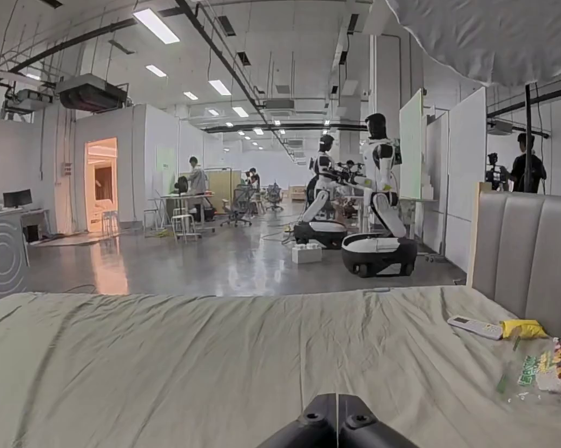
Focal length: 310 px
So how far away from us is the surface at 381,373 in this picture? Reply in plain English. The range from the camera to the surface at 381,373 is 0.51 meters.
So how far away from us is the surface at 389,252 in this picture? Reply in plain English. The range from the camera to the surface at 389,252 is 2.66 meters.
So how far away from us is the surface at 346,35 in this picture? Reply in plain English. The range from the camera to the surface at 346,35 is 6.03 meters.
